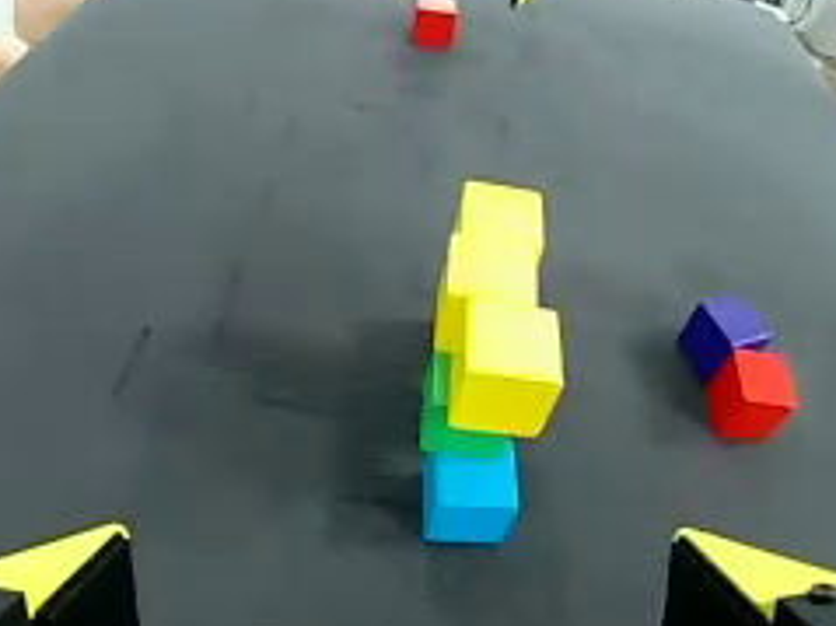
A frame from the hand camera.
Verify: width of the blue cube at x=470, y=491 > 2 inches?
no
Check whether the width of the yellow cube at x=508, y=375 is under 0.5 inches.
no
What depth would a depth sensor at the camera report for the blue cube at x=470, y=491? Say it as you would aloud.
ten inches
